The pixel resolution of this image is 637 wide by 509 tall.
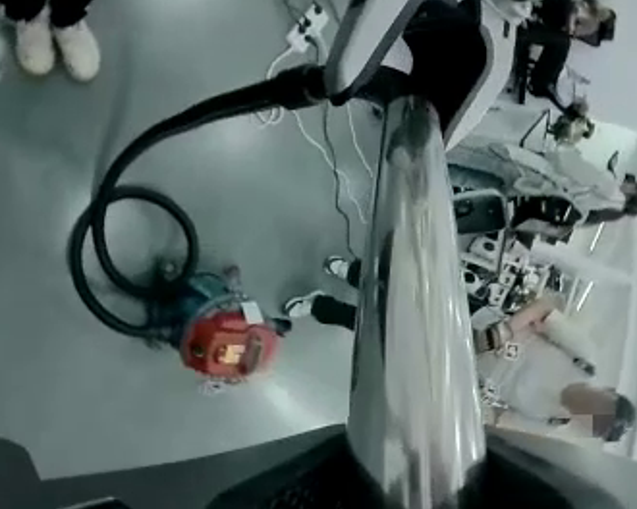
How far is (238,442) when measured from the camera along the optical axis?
1717 mm

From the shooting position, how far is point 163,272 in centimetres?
115.0

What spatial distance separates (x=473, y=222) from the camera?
1668 millimetres

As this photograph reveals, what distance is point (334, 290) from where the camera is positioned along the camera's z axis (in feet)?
6.39

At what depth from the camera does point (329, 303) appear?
171.1cm

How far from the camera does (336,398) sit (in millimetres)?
2440
